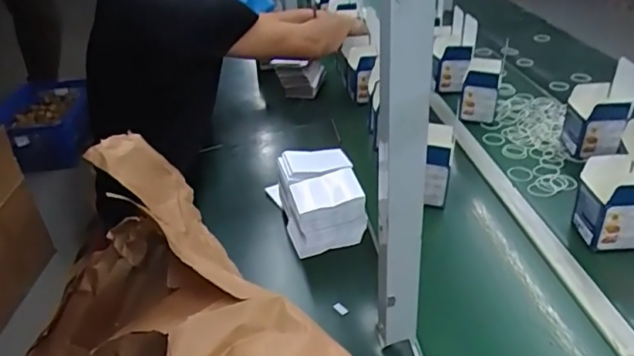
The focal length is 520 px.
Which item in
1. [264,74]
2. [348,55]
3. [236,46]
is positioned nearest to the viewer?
[236,46]

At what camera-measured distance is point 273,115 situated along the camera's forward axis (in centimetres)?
128.8

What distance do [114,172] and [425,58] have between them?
39.9cm

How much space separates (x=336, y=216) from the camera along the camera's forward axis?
785 mm

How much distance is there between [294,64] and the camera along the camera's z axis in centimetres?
118.7

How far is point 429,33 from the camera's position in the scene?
0.48m

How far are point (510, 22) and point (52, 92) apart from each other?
2127mm

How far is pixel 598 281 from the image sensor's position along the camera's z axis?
806mm

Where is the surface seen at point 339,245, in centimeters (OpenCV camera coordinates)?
(3.6, 10.8, 83.9)

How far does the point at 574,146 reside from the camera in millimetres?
1001

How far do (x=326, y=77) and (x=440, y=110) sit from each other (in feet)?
0.99

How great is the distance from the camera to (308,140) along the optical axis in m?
1.14

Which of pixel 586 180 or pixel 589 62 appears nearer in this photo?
pixel 586 180

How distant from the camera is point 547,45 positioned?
4.854 ft

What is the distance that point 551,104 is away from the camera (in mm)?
1166

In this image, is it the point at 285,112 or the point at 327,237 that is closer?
the point at 327,237

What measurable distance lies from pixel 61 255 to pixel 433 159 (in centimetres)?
149.9

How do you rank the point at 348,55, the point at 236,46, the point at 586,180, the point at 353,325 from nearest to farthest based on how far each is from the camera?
1. the point at 353,325
2. the point at 586,180
3. the point at 236,46
4. the point at 348,55

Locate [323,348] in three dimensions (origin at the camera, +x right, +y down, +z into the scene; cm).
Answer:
(0.7, 17.6, 54.0)

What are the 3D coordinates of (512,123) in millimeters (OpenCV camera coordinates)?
(420, -117, 1127)

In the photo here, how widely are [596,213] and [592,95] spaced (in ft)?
1.02

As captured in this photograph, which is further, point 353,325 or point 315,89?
point 315,89

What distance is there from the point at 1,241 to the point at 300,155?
103.6 centimetres
